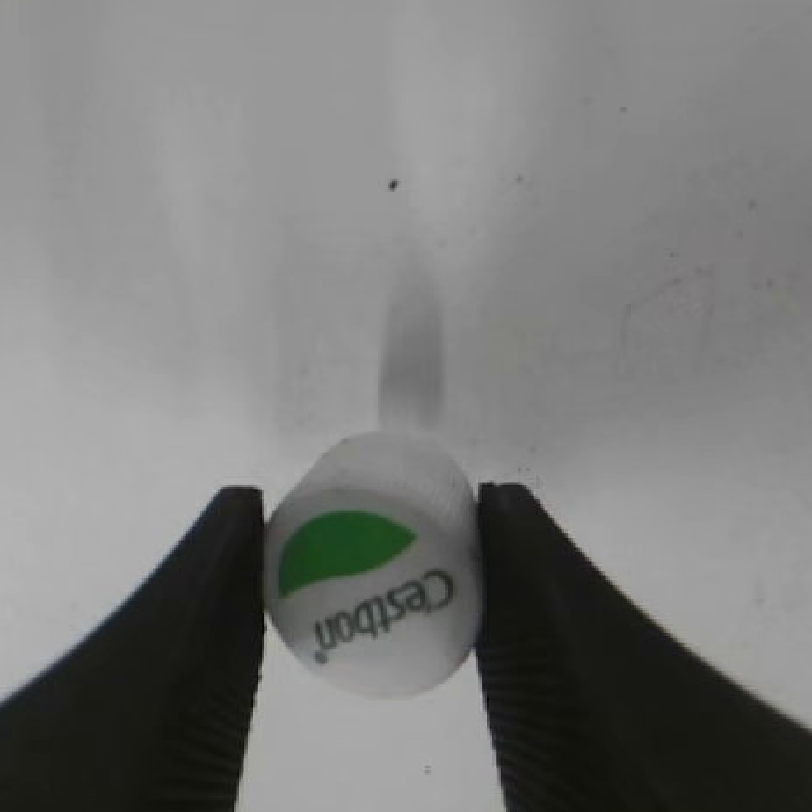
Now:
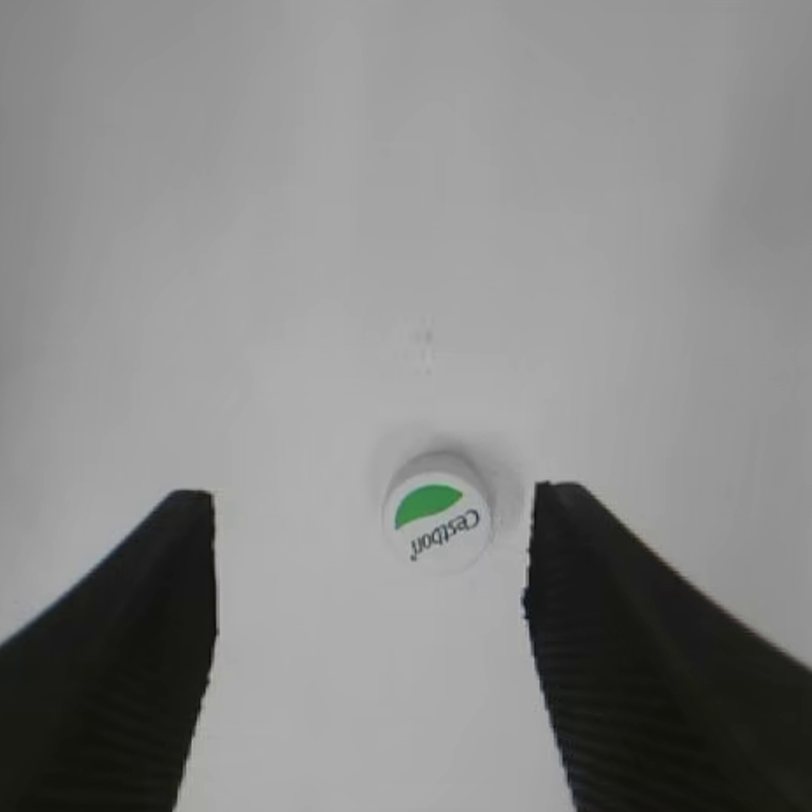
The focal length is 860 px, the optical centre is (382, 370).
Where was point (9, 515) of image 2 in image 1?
out of view
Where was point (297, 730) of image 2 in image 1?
out of view
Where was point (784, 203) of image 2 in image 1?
out of view
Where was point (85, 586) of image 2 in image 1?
on the gripper
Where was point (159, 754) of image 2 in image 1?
on the gripper
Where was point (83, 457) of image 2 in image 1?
out of view
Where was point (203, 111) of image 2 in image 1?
out of view
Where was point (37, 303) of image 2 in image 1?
out of view
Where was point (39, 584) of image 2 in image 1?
out of view
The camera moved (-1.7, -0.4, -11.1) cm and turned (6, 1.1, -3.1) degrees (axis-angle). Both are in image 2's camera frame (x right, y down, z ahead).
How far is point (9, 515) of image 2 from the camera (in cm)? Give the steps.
Same point in image 1: out of view, so can't triangulate
Estimated depth ≈ 27.6 cm
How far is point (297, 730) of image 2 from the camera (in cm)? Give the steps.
Same point in image 1: out of view, so can't triangulate
Estimated depth ≈ 27.8 cm
